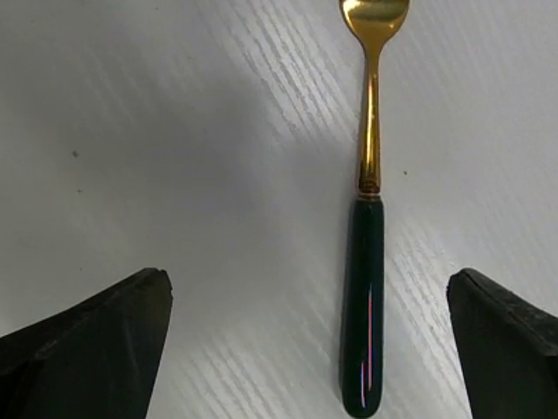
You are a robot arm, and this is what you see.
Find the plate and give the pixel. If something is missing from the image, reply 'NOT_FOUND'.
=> NOT_FOUND
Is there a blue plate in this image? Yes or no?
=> no
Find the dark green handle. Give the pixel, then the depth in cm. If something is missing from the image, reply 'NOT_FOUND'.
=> (363, 226), 18.7 cm
